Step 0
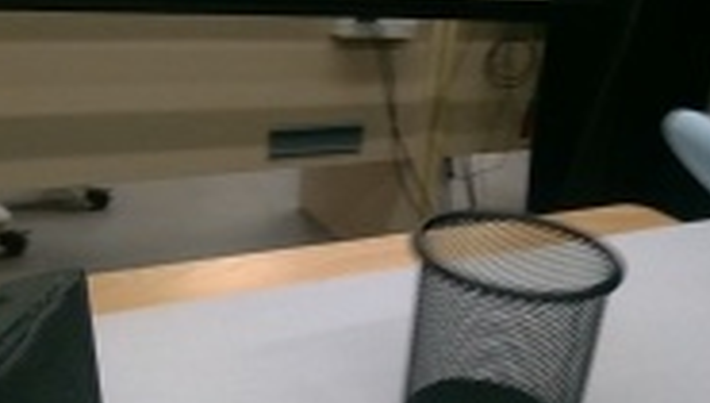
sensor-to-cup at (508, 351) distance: 0.3 meters
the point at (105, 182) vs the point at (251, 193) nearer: the point at (105, 182)
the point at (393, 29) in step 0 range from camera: 1.7 meters
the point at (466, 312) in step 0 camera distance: 0.3 meters
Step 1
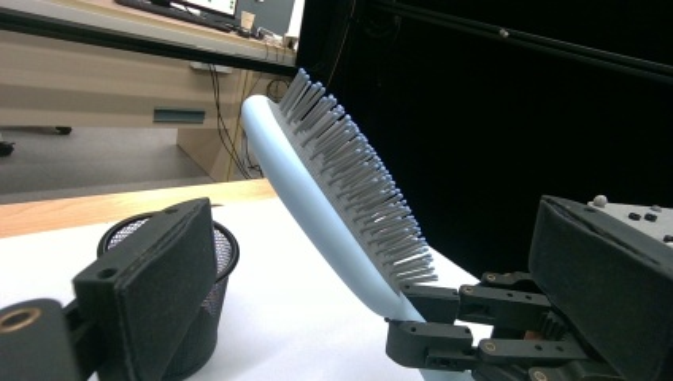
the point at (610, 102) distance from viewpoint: 0.9 meters
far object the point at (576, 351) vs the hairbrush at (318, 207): the point at (576, 351)
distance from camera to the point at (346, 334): 0.3 meters
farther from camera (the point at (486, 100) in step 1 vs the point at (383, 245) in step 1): the point at (486, 100) in step 1
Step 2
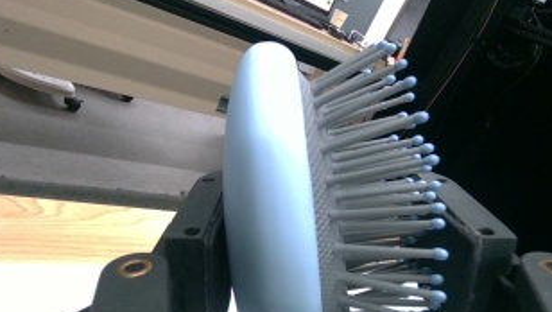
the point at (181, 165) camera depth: 1.7 meters
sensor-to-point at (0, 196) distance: 0.3 meters
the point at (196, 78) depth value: 1.3 meters
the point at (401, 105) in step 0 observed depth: 1.8 meters
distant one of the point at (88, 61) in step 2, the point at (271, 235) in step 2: the point at (88, 61) in step 2
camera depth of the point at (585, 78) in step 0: 1.6 meters
